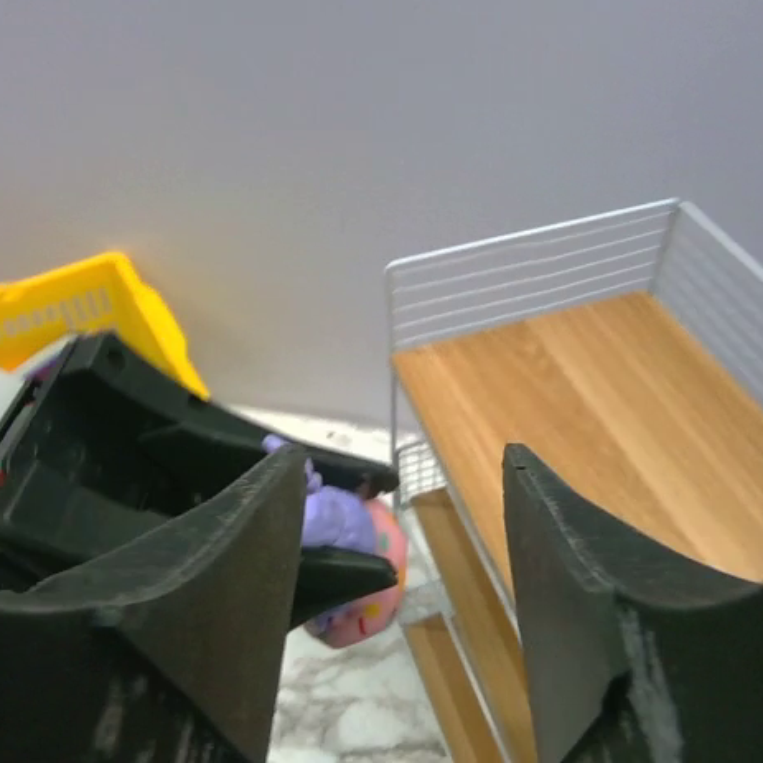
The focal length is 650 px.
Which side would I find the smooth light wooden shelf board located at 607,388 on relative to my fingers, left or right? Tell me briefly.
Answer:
Easy: right.
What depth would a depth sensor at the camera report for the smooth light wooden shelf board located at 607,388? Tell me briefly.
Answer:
Close to 15.4 inches.
